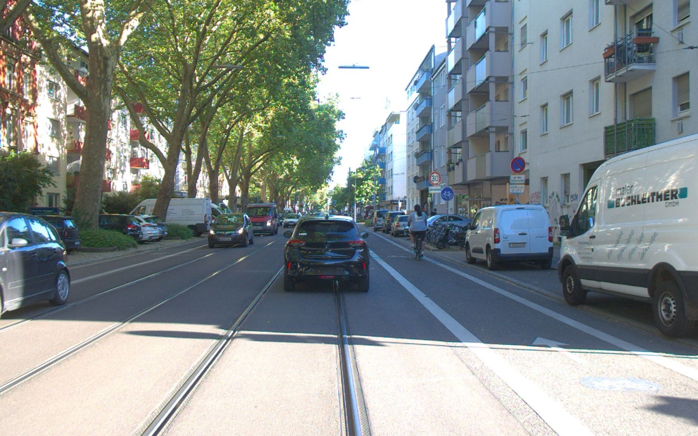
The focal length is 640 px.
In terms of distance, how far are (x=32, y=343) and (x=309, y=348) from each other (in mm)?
3326

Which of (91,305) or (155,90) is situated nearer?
(91,305)

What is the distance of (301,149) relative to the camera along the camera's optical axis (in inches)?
2888

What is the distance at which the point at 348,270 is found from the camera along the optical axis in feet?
39.2

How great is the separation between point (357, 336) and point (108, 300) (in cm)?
550

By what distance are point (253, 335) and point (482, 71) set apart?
3378 centimetres

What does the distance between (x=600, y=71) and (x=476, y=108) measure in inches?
700

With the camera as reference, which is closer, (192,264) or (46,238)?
(46,238)

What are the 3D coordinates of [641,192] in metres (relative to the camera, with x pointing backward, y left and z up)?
(-9.15, -4.16, 0.34)

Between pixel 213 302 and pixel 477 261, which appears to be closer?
pixel 213 302

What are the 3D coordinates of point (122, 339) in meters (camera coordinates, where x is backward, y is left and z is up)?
(-7.80, 2.73, -1.40)

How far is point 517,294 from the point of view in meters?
12.7

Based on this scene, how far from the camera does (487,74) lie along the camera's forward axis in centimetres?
3767

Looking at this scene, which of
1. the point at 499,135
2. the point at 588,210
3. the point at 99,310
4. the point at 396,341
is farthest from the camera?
the point at 499,135

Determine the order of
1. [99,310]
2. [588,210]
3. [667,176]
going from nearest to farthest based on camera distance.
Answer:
[667,176]
[99,310]
[588,210]

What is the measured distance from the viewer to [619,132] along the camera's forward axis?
22.4m

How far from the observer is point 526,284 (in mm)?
14659

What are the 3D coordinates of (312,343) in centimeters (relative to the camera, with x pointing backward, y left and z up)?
(-763, 43, -141)

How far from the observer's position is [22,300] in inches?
364

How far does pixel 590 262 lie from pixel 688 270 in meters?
2.84

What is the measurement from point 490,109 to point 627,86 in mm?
14311

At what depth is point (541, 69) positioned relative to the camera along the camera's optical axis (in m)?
32.1

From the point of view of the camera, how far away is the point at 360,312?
9.88 m
